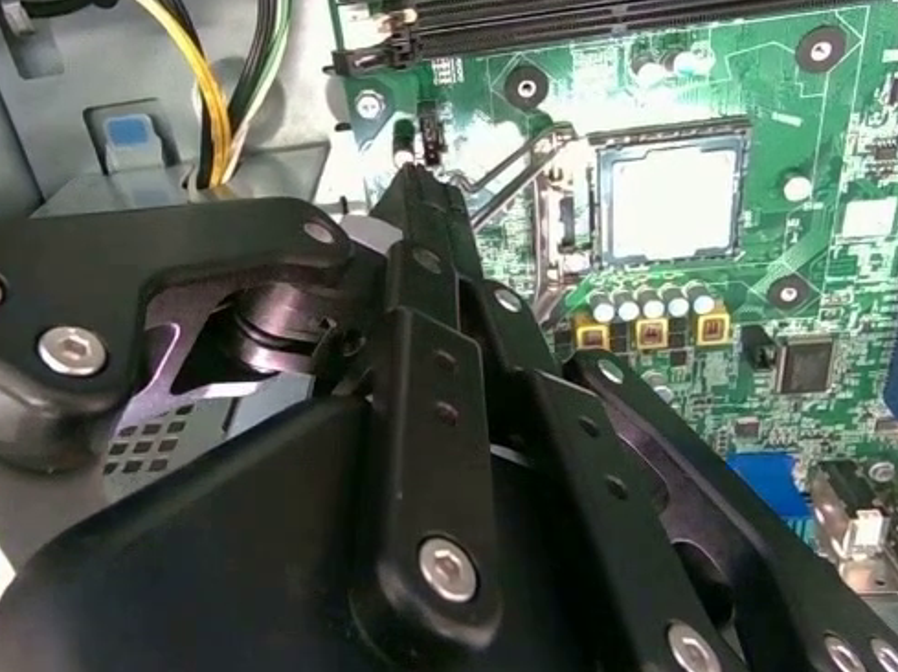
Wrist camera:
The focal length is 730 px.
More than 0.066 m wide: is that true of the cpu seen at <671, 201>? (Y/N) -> N
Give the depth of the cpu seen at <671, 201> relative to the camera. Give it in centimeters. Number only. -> 20.6
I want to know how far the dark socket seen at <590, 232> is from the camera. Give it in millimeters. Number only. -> 217
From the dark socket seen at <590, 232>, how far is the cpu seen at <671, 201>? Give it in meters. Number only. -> 0.024
